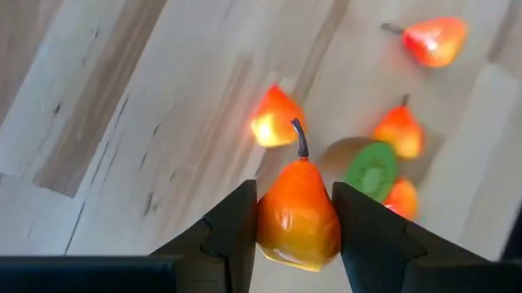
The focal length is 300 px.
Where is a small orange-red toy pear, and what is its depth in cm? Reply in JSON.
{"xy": [298, 215], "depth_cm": 8.7}
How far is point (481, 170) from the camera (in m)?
0.236
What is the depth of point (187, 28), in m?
0.167
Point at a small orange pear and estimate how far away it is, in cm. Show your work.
Pixel: (399, 129)
Endpoints: (387, 113), (423, 149)
Apparent size = sqrt((423 - 387)**2 + (149 - 113)**2) = 51 px
True size ~ 3.1 cm
Depth = focal length * true size / apparent size = 300 * 3.1 / 51 = 18.2 cm
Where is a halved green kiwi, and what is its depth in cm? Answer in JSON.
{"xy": [370, 168], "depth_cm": 16.9}
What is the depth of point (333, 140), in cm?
19.7
